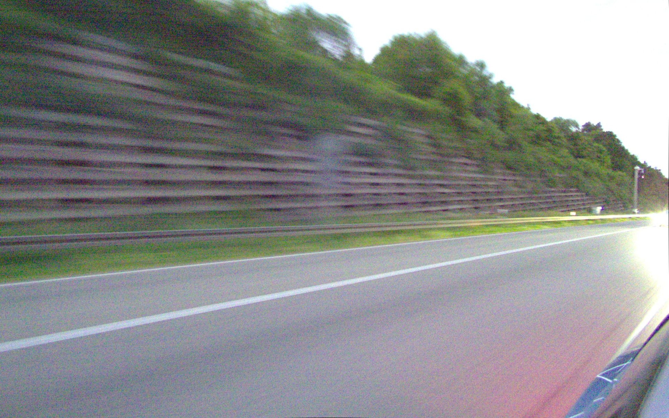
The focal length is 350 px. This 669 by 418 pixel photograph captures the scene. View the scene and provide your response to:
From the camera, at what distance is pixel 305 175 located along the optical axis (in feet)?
55.9

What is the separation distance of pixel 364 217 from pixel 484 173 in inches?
658

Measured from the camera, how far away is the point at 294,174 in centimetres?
1668

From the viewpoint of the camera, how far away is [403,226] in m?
15.1

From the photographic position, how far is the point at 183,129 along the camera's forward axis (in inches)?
540

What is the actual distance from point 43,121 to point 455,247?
14029 mm

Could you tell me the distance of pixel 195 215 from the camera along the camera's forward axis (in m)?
13.0

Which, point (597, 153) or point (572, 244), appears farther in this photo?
point (597, 153)

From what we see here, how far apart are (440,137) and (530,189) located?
15680mm

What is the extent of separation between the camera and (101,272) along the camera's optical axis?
7488mm

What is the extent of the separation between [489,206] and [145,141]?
2623 cm

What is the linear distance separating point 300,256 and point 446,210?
1767 cm

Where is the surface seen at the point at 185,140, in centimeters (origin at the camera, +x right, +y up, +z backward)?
(-560, 239, -1336)

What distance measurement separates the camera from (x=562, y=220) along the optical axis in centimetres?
2955

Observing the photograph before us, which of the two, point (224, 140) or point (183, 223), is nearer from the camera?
point (183, 223)

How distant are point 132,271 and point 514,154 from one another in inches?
1428

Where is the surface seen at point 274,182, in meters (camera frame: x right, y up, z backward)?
(-2.60, 1.04, -16.19)

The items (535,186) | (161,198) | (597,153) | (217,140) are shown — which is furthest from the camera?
(597,153)

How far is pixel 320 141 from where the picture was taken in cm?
1527

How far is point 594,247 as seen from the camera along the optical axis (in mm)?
12564

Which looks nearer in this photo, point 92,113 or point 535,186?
point 92,113

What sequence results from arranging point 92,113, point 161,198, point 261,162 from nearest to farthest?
point 92,113 → point 161,198 → point 261,162

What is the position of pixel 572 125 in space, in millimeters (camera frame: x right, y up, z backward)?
(45041, 14156, -64227)
